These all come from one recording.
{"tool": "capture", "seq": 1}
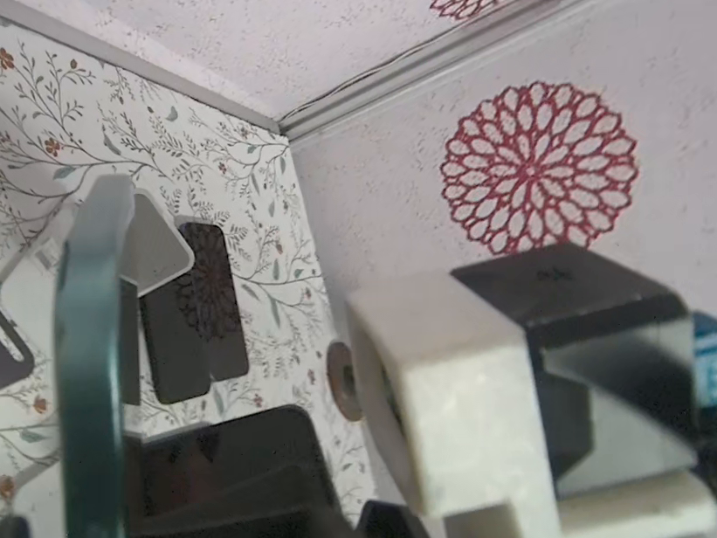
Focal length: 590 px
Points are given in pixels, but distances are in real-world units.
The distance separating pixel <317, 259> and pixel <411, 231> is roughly 0.135 m.
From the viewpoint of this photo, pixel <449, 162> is 0.849 m away.
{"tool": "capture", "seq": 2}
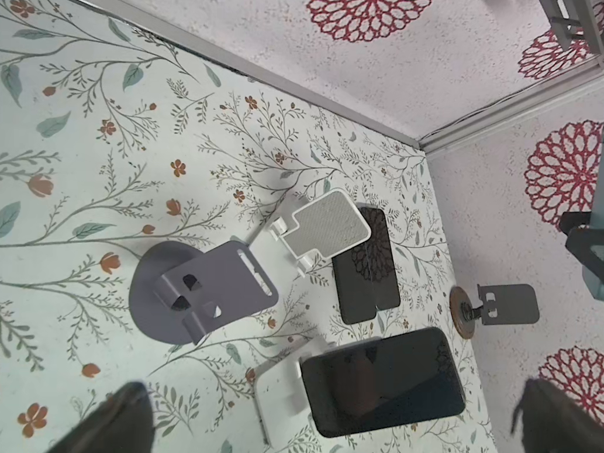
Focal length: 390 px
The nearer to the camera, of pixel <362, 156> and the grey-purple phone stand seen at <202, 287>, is the grey-purple phone stand seen at <202, 287>.
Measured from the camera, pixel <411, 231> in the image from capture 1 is 0.867 m away.
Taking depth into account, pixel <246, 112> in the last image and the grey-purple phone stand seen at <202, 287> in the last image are 0.246 m apart.
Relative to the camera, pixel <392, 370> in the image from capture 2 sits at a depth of 0.369 m.
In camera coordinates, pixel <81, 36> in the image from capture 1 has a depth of 0.495 m.
